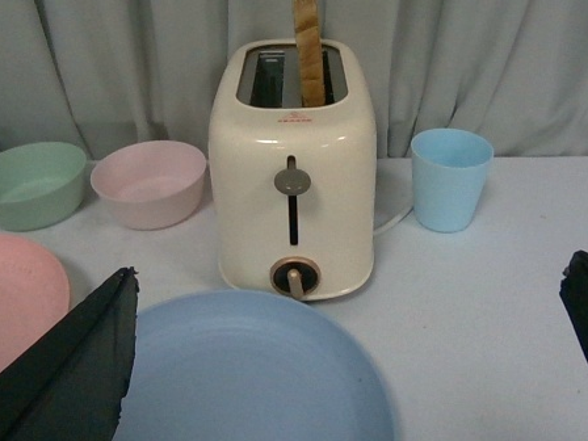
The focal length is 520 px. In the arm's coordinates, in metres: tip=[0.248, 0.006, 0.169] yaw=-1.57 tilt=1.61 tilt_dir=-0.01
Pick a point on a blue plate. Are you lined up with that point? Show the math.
Blue plate: at (247, 376)
Spot straight below the gripper: below the picture
Error right in the picture ≈ -0.043 m
Error up in the picture ≈ 0.175 m
Picture right, in the arm's axes = (cos(yaw), sin(yaw)) = (cos(-1.57), sin(-1.57)) = (0.001, -1.000)
Picture up, in the arm's axes = (-sin(yaw), cos(yaw)) = (1.000, 0.001)
Move = error right × picture right + error up × picture up = -0.043 × (0.001, -1.000) + 0.175 × (1.000, 0.001) = (0.175, 0.043) m
Goal = tip + move = (0.248, 0.006) + (0.175, 0.043) = (0.423, 0.049) m
Length of the move = √(0.175² + 0.043²) = 0.180 m
Lined up (within 0.02 m)? 0.180 ≥ 0.02, so no
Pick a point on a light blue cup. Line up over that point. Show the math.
Light blue cup: at (448, 192)
Spot straight below the gripper: below the picture
Error right in the picture ≈ 0.134 m
Error up in the picture ≈ 0.327 m
Picture right, in the arm's axes = (cos(yaw), sin(yaw)) = (cos(-1.57), sin(-1.57)) = (0.001, -1.000)
Picture up, in the arm's axes = (-sin(yaw), cos(yaw)) = (1.000, 0.001)
Move = error right × picture right + error up × picture up = 0.134 × (0.001, -1.000) + 0.327 × (1.000, 0.001) = (0.327, -0.134) m
Goal = tip + move = (0.248, 0.006) + (0.327, -0.134) = (0.575, -0.128) m
Length of the move = √(0.327² + (-0.134)²) = 0.353 m
Lined up already (within 0.02 m)? 0.353 ≥ 0.02, so no
